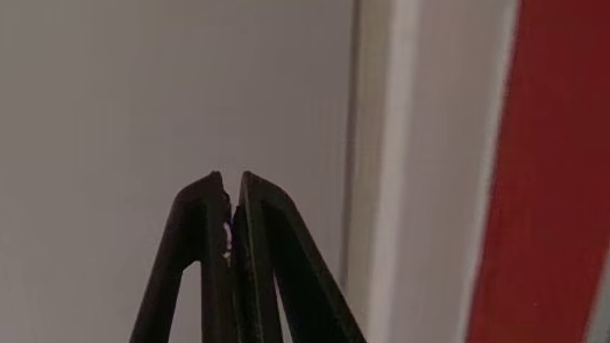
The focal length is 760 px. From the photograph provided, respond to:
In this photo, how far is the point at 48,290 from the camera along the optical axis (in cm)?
67.6

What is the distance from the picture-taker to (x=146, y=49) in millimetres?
610

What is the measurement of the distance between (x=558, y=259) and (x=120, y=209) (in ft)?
1.229

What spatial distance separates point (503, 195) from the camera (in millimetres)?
739

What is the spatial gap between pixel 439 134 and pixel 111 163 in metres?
0.287

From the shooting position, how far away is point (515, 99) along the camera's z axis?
699 mm

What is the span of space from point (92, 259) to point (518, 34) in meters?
0.414

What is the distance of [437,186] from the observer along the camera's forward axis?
72.3 centimetres

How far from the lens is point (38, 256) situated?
658 mm

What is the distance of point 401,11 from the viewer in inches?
26.26

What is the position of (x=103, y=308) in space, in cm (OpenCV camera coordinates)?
(-19.6, 13.2, 70.6)

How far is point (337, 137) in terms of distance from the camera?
70.8 centimetres

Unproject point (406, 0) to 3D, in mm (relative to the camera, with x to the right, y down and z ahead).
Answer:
(78, -139, 659)

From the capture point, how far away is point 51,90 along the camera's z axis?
1.958 ft

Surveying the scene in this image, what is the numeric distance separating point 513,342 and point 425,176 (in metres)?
0.189

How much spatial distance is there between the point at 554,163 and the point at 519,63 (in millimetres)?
89

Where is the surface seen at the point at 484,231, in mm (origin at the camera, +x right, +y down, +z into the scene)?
(165, 59, 764)
